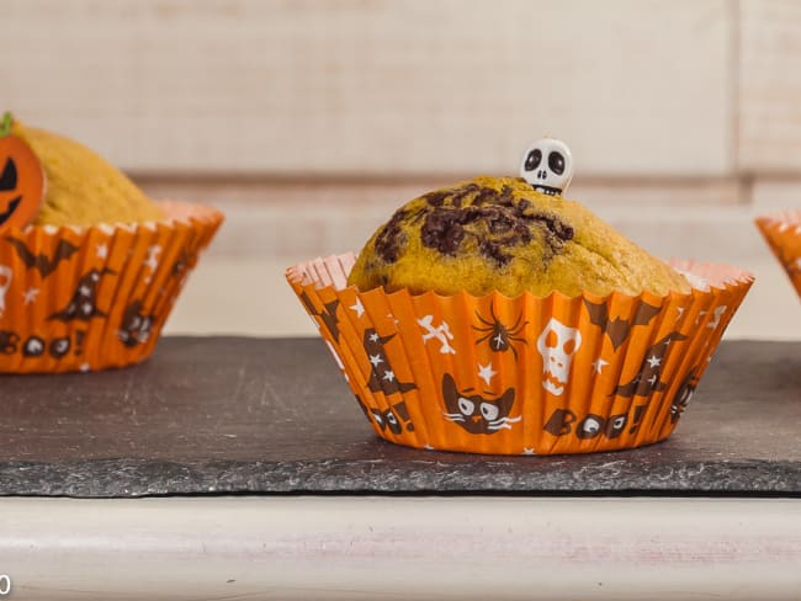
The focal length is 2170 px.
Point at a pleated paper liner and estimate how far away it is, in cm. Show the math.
Location: (519, 361)
Endpoints: (334, 357), (707, 361)
Span in pixels = sqrt((707 - 334)^2 + (361 - 357)^2) = 373 px
Physical span: about 6.2 cm
Depth = focal length * physical span / span in pixels = 2170 * 6.2 / 373 = 36.1 cm
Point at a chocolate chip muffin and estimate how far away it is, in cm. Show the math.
Location: (505, 248)
Endpoints: (372, 238), (685, 280)
Span in pixels = sqrt((685 - 372)^2 + (280 - 238)^2) = 316 px
Physical span: about 5.3 cm
Depth = focal length * physical span / span in pixels = 2170 * 5.3 / 316 = 36.4 cm
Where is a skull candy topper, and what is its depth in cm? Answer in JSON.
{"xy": [547, 166], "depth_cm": 37.3}
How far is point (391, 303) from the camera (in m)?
0.36
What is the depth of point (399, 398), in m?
0.37
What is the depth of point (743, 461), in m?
0.35
